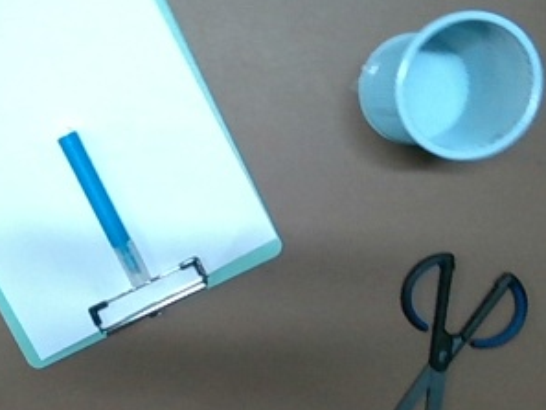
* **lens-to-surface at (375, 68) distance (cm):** 52
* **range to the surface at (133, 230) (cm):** 54
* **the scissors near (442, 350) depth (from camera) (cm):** 58
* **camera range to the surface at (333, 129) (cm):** 55
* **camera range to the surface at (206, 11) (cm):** 53
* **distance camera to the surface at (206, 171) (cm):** 54
